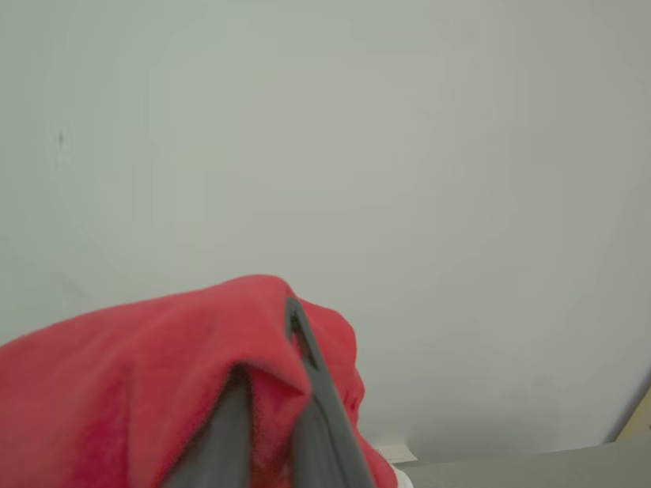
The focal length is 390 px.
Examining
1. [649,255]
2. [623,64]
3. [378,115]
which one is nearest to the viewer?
[378,115]

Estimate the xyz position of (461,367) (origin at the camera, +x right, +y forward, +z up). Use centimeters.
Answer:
(23.9, 69.5, -22.0)

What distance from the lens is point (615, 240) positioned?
0.69 meters

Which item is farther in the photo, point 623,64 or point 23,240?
point 623,64

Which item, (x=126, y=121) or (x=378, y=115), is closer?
(x=126, y=121)

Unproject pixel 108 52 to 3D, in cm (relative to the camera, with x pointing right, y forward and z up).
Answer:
(-20.9, 36.2, 18.6)

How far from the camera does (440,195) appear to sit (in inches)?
22.16

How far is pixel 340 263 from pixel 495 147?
0.861 ft

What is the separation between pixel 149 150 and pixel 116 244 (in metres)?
0.11

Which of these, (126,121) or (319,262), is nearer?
(126,121)

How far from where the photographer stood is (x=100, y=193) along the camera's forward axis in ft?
1.28

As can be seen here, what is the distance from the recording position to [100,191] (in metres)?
0.39

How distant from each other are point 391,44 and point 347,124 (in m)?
0.10

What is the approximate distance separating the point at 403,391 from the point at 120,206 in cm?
53.6

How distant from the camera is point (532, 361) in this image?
0.73 meters

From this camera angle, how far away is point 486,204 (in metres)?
0.59

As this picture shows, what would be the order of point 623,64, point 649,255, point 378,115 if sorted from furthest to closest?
point 649,255 → point 623,64 → point 378,115

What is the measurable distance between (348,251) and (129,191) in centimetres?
28.4

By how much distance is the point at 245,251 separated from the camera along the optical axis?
1.555 feet

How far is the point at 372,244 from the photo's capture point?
544mm

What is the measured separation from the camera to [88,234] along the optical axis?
0.40 m

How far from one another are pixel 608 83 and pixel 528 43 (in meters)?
0.15

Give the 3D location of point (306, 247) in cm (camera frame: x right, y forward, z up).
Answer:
(-2.7, 50.5, -0.4)
